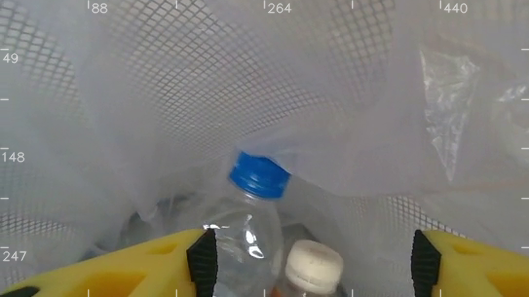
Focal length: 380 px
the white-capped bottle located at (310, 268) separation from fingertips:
13 centimeters
